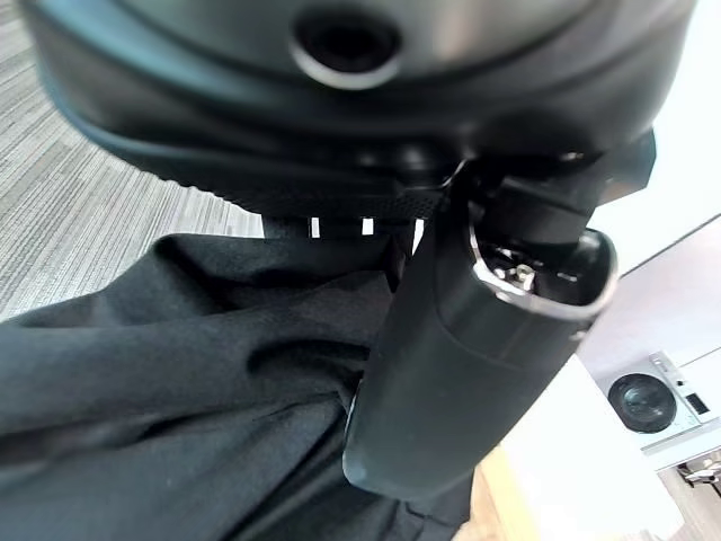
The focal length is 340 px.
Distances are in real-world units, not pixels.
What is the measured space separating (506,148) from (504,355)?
35mm

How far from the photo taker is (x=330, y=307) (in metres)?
0.12

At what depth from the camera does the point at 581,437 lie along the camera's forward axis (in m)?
0.47

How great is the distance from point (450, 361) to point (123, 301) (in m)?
0.12

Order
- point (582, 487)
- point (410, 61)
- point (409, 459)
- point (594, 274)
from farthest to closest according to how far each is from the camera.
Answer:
point (582, 487) → point (409, 459) → point (594, 274) → point (410, 61)

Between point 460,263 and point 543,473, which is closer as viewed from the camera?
point 460,263

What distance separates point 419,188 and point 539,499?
0.53 meters

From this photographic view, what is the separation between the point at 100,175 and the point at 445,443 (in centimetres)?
104.4

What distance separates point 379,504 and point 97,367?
0.348 feet

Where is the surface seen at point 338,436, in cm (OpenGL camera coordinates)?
(-1.4, -5.7, -12.7)

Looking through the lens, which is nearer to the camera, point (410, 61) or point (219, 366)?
point (410, 61)

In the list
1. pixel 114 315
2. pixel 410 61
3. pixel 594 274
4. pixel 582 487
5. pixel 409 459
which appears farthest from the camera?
pixel 582 487

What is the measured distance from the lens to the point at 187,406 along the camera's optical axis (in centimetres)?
11.8

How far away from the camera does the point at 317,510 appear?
0.12 m

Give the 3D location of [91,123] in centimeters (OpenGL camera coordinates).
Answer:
(-4.3, 2.4, -5.1)

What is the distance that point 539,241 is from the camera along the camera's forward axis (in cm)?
6.4

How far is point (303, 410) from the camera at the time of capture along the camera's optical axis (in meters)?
0.13

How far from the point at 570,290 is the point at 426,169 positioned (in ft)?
0.11

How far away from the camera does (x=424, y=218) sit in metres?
0.09

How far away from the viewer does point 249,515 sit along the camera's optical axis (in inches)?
4.67

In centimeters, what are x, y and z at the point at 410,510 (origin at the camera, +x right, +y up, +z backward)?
(1.2, -8.2, -12.5)

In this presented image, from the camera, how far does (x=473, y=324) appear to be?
0.06m

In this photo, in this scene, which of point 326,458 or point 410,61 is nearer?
point 410,61
